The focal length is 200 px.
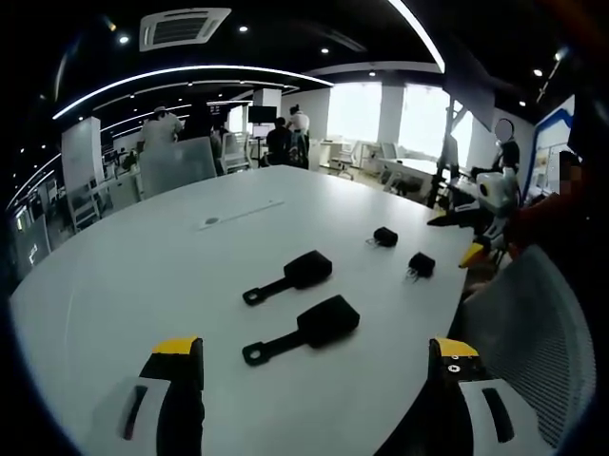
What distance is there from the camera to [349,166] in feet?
14.364

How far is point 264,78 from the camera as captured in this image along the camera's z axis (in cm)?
422.2

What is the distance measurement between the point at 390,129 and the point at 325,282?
4832mm

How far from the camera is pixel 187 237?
43.6 centimetres

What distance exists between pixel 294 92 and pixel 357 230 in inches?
262.30

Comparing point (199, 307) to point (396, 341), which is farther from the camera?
point (199, 307)

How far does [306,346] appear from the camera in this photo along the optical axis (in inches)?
9.19

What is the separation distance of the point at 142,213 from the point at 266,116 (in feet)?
10.727

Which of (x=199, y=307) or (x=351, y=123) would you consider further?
(x=351, y=123)

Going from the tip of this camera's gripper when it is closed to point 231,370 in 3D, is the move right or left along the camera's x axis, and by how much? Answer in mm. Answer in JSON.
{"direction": "left", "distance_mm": 102}

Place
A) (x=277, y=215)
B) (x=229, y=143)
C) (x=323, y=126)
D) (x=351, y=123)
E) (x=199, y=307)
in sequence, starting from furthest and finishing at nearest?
(x=323, y=126) → (x=351, y=123) → (x=229, y=143) → (x=277, y=215) → (x=199, y=307)

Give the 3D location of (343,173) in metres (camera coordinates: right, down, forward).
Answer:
(0.631, -1.438, 4.001)

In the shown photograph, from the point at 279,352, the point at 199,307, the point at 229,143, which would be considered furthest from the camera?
the point at 229,143

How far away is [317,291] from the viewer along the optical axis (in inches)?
12.61

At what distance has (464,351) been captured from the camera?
0.071m

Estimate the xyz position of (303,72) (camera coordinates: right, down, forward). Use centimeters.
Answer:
(-29.5, -468.0, 408.3)

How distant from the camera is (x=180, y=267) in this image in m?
0.341

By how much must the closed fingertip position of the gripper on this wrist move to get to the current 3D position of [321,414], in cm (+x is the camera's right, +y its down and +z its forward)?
(0.4, 12.5, 4.0)

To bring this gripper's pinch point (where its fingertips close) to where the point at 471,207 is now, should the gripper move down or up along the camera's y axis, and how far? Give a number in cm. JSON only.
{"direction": "up", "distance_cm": 12.4}

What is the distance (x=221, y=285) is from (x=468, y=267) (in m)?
0.406

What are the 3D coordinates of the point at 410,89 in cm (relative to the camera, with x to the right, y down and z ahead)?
(221.4, -349.3, 321.9)

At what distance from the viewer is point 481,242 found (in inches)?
9.21

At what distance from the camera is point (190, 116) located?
1.647 metres

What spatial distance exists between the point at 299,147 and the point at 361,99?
266.1 cm

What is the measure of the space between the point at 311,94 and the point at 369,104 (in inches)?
76.54

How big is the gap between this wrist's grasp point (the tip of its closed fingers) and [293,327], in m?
0.157
